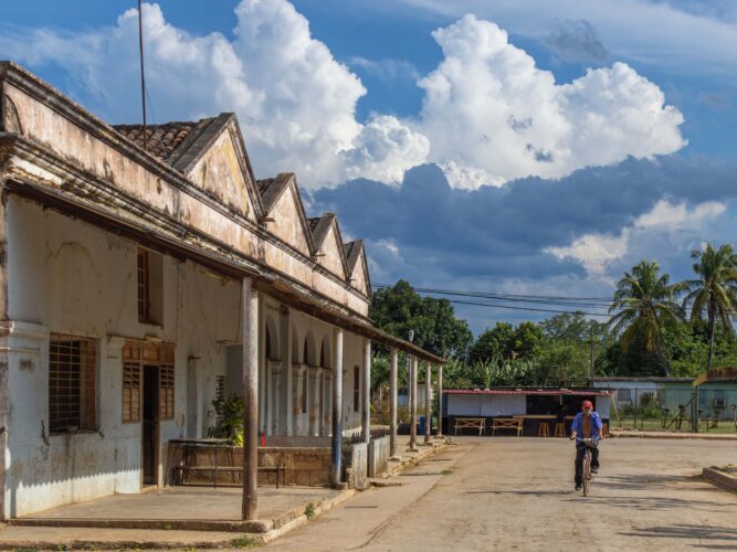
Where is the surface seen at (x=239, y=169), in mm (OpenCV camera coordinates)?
(-2688, -2217, 22426)

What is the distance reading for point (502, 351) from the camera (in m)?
76.2

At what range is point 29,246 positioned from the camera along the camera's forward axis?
41.9 ft

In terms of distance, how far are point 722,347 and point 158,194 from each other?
6270 cm

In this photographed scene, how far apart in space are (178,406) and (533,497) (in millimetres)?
6044

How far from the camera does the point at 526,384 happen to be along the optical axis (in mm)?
60380

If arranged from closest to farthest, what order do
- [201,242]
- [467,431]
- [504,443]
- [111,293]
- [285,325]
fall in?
1. [111,293]
2. [201,242]
3. [285,325]
4. [504,443]
5. [467,431]

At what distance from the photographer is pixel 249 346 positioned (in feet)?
42.7

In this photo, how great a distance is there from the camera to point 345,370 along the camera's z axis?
36.4 meters

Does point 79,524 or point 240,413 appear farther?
point 240,413

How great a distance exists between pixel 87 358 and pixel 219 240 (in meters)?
6.08

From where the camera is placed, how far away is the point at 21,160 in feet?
41.0

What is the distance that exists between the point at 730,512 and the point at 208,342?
9.40 meters

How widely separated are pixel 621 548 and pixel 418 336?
5847cm

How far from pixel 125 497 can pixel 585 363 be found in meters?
53.8

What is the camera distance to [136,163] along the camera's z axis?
16650 millimetres

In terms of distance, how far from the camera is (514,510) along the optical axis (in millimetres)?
15171

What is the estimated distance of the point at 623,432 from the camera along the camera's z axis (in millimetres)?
43832

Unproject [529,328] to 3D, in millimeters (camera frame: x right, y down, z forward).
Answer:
(11436, 3722, 76690)

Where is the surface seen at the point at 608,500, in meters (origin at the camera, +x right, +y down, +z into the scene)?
(3.73, 3.50, 16.85)

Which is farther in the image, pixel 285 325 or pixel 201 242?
pixel 285 325

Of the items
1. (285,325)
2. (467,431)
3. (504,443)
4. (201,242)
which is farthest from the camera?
(467,431)
